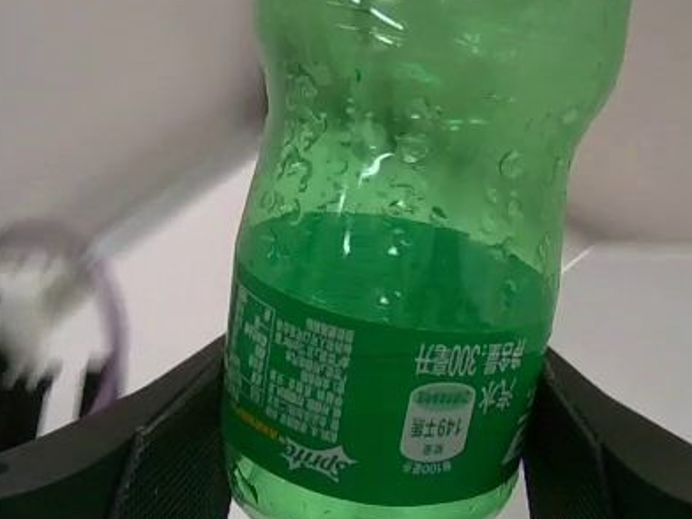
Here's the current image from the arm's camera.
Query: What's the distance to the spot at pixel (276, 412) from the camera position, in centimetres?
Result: About 10 cm from the camera.
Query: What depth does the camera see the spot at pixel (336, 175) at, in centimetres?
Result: About 12 cm.
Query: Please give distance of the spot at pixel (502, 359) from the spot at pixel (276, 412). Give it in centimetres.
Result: ~4 cm
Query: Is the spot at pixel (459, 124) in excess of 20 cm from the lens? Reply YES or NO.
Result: NO
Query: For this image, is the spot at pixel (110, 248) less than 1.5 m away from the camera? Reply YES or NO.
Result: YES
